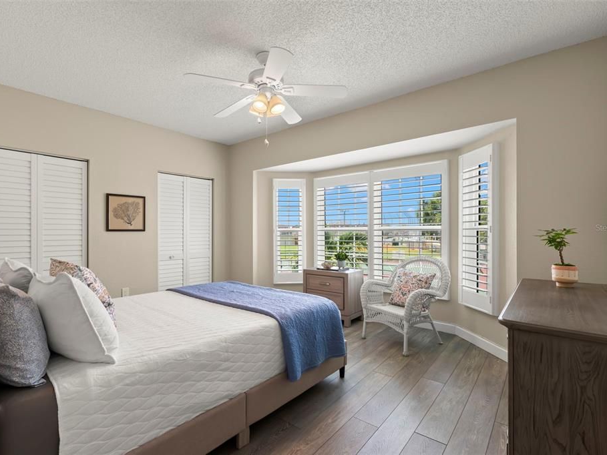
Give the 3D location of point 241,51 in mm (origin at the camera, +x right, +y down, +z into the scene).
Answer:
(-491, -1380, 2497)

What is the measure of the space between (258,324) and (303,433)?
71 centimetres

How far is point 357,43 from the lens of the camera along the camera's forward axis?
7.94 feet

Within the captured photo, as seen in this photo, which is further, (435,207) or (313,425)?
(435,207)

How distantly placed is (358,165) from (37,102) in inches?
152

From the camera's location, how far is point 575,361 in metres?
1.17

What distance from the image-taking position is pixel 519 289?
188cm

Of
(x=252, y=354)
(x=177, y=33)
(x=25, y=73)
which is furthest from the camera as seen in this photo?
(x=25, y=73)

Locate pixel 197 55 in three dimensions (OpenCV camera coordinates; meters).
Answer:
(-0.85, -1.38, 2.55)

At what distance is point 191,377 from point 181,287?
1.75 meters

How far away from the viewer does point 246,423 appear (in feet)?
6.02

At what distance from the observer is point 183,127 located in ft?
14.3

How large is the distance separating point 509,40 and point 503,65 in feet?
1.39

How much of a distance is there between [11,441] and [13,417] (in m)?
0.08

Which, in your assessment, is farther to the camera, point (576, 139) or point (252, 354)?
point (576, 139)

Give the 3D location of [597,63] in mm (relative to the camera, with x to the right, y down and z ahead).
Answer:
(2165, -1217, 2454)

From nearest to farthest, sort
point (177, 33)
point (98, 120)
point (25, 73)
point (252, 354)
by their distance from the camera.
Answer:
point (252, 354) → point (177, 33) → point (25, 73) → point (98, 120)

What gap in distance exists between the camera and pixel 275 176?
513 centimetres

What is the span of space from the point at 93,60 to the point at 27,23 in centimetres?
49

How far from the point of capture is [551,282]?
2147 millimetres

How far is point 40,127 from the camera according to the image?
3.26 meters

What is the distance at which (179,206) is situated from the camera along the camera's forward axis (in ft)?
15.2

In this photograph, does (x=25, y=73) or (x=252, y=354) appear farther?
(x=25, y=73)
